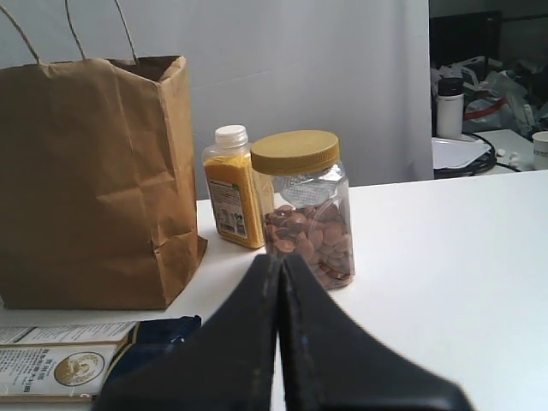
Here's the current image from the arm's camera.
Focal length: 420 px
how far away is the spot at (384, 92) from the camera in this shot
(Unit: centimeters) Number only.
85.1
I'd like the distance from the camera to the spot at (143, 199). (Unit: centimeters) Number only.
44.2
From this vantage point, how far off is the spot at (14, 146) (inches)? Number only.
16.2
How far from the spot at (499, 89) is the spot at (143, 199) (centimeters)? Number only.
309.7
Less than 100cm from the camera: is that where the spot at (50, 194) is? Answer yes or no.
yes
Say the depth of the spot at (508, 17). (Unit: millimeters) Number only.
3085
